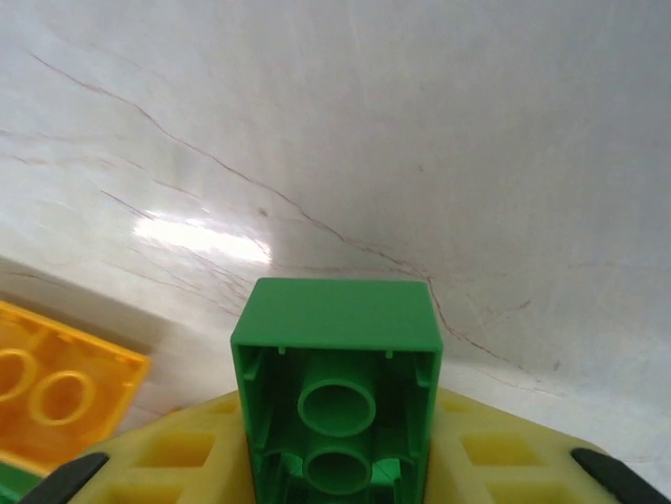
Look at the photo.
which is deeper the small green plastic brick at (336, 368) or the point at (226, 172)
The point at (226, 172)

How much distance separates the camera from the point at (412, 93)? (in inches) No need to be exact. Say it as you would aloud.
Three inches

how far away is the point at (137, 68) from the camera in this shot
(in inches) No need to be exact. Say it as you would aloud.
Four inches

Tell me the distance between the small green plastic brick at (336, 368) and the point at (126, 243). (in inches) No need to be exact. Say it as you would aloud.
Three inches

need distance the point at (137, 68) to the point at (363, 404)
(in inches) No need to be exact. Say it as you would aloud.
Three inches

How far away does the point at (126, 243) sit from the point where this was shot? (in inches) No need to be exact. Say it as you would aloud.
Four inches

